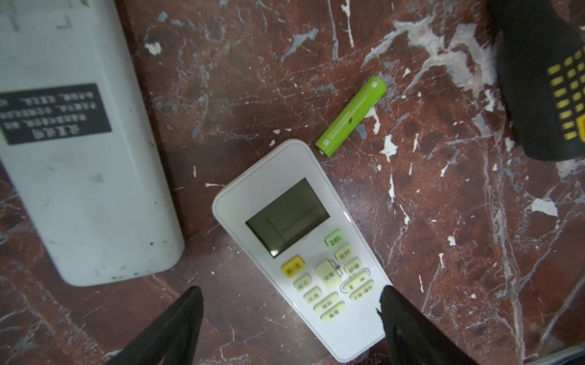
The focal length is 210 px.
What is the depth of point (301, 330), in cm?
14.3
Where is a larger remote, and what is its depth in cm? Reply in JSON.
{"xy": [72, 142], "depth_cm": 8.0}
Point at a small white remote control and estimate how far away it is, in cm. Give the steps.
Location: (304, 252)
Endpoints: (273, 286), (355, 223)
Size in the image = sqrt((355 - 273)**2 + (286 - 223)**2) = 103 px
Real size ~ 5.4 cm
Depth = focal length * real size / size in the image = 210 * 5.4 / 103 = 11.0 cm
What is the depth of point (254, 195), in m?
0.097
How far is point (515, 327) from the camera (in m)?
0.174
